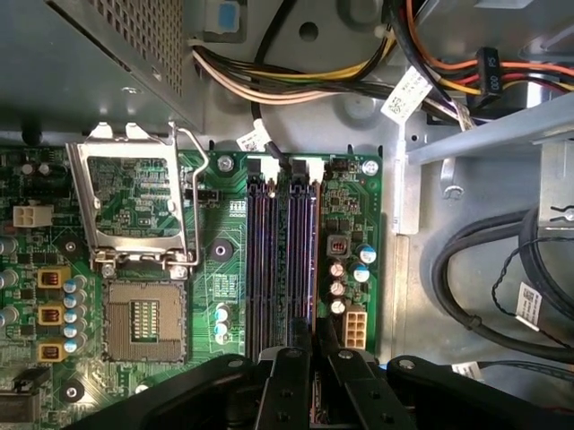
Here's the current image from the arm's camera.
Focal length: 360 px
Which is the closer of the two, pixel <166, 402> or pixel <264, 278>? Tell me briefly. Looks like pixel <166, 402>.
So how far away from us is pixel <338, 22> in this picture (cm)? Tell me briefly. Maybe 18.3 centimetres.
Which is nearer in depth, pixel <144, 280> or pixel <250, 411>? Tell me briefly. The nearer one is pixel <250, 411>.
Is pixel <15, 231> out past 40 centimetres from the camera? (yes/no) no
